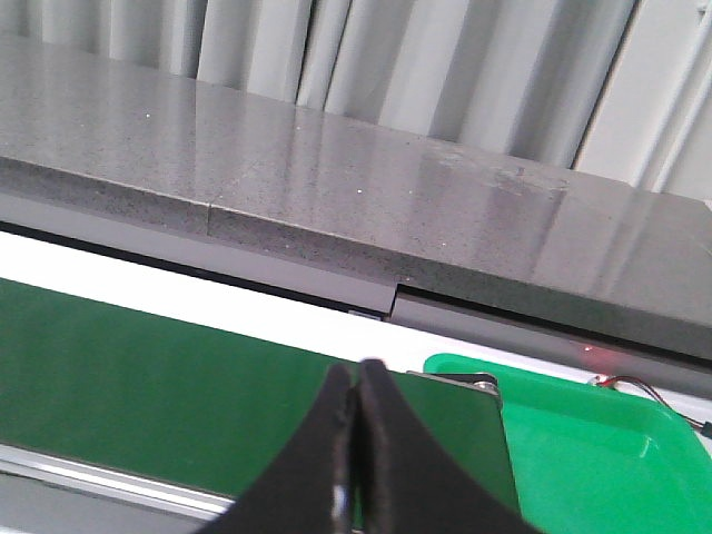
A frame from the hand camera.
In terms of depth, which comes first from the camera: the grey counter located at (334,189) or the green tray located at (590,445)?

It's the green tray.

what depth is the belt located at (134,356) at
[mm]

About 396 millimetres.

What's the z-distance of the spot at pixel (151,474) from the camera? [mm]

It's about 315 millimetres away.

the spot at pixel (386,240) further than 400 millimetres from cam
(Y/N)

Y

